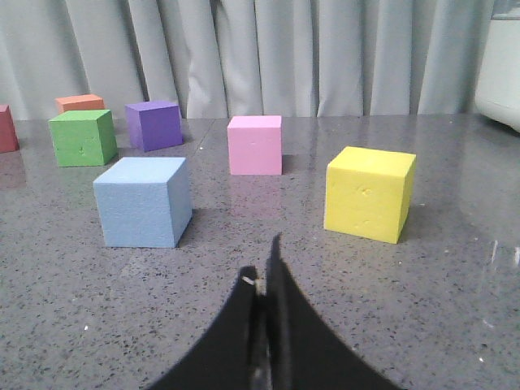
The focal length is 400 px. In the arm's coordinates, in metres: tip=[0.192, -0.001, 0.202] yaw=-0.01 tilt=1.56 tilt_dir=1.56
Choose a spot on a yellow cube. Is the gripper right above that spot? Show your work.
Yellow cube: at (370, 192)
Spot straight below the gripper: below the picture
Error right in the picture ≈ 0.083 m
Error up in the picture ≈ 0.200 m
Picture right, in the arm's axes = (cos(yaw), sin(yaw)) = (cos(-0.01), sin(-0.01)) = (1.000, -0.010)
Picture up, in the arm's axes = (-sin(yaw), cos(yaw)) = (0.010, 1.000)
Move = error right × picture right + error up × picture up = 0.083 × (1.000, -0.010) + 0.200 × (0.010, 1.000) = (0.085, 0.199) m
New position = tip + move = (0.192, -0.001) + (0.085, 0.199) = (0.277, 0.198) m
Distance to move = √(0.085² + 0.199²) = 0.216 m
Lined up (within 0.02 m)? 0.216 ≥ 0.02, so no
